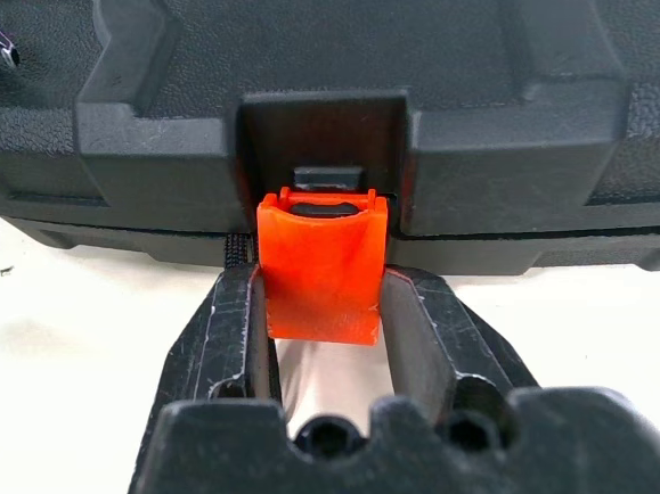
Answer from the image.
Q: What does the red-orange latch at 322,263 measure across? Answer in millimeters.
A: approximately 27 millimeters
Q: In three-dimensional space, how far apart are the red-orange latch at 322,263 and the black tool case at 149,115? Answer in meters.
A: approximately 0.048 meters
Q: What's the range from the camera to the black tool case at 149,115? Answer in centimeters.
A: approximately 9.5 centimeters
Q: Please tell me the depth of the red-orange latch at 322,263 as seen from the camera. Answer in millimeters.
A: approximately 99 millimeters
